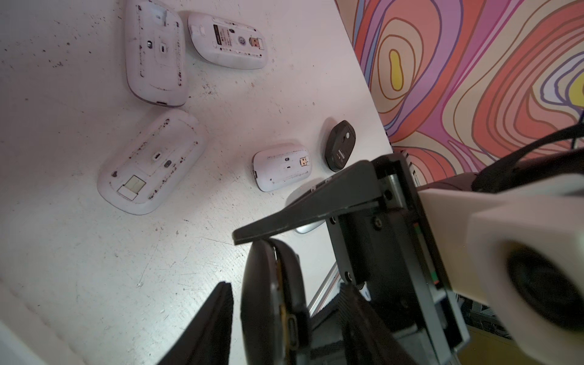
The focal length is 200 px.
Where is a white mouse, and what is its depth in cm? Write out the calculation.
Position in the image: (283, 166)
Edges: (277, 147), (287, 185)
Span in the image = sqrt((287 - 277)**2 + (185 - 147)**2) = 39 px
Physical span ~ 5.5 cm
Depth = focal length * physical span / span in the image = 200 * 5.5 / 39 = 28.2 cm
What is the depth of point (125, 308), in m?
0.20
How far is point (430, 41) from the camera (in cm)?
45.0
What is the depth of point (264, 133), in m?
0.31
